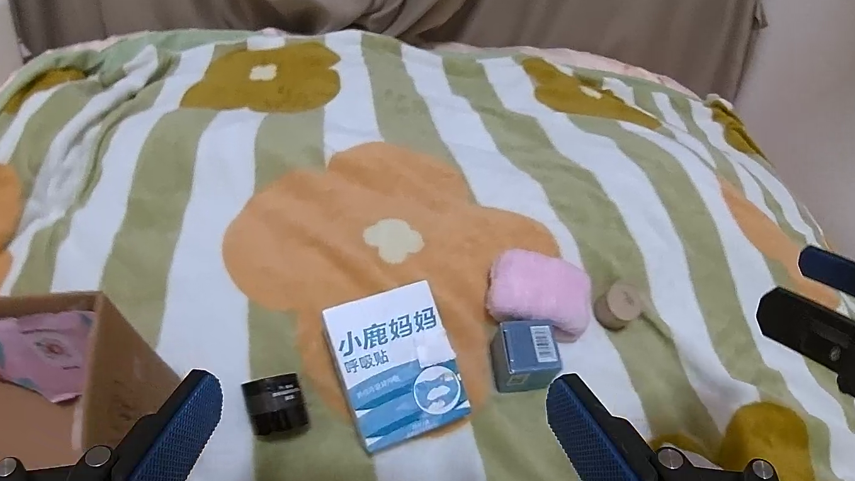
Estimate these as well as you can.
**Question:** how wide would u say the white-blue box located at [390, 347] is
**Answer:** 6.5 centimetres

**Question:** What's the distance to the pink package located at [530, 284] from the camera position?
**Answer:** 25.5 centimetres

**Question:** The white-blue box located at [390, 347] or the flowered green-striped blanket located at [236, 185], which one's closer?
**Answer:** the white-blue box

